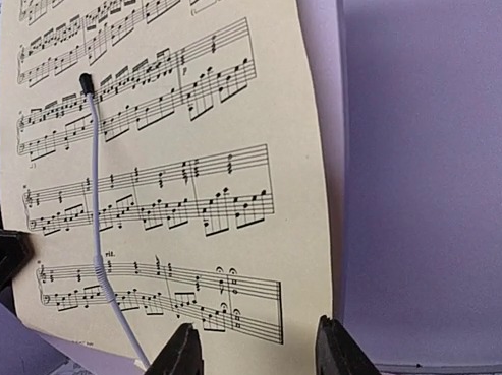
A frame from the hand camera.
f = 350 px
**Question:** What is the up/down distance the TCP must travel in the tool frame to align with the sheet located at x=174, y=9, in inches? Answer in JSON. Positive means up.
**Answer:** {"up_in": 3.4}

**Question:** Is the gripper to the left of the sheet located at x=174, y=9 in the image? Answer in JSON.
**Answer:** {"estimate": false}

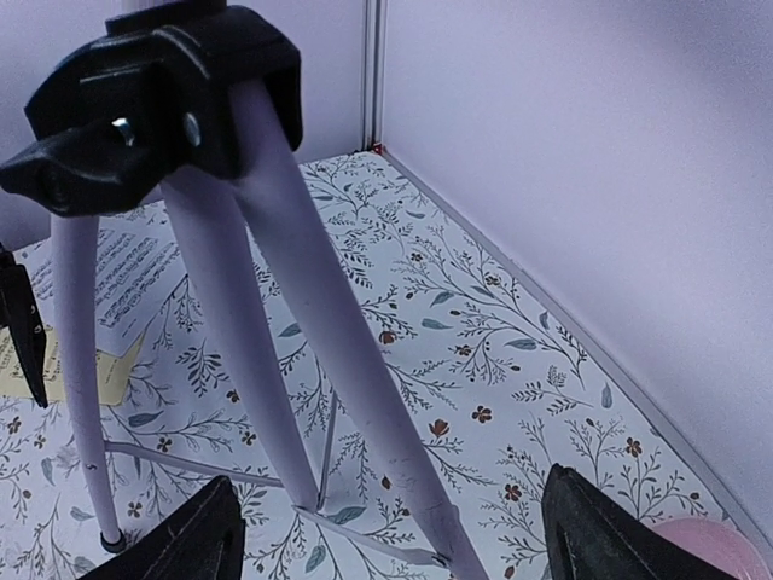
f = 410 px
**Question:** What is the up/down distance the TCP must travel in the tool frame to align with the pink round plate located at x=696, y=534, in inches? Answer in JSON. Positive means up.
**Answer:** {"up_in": -7.1}

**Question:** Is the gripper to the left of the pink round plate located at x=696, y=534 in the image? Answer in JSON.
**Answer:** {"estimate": true}

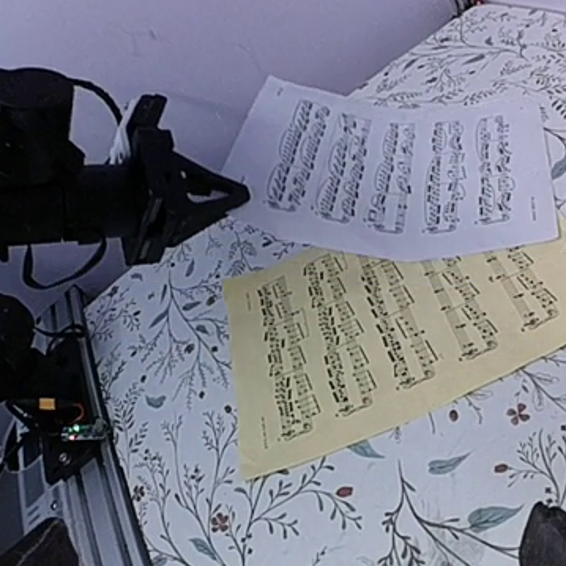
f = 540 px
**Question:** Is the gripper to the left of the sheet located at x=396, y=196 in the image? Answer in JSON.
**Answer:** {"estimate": true}

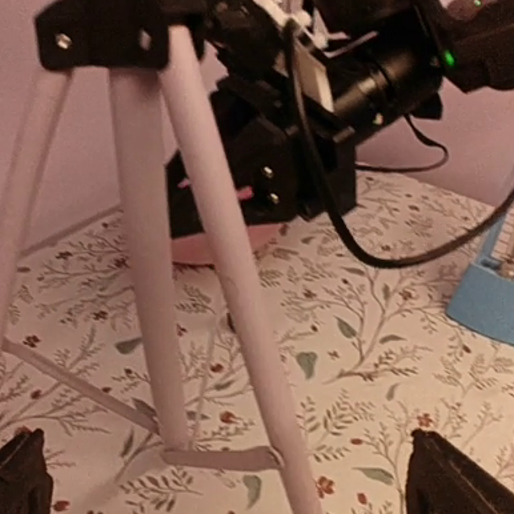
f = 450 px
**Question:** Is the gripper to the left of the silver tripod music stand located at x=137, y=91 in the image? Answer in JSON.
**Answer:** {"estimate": false}

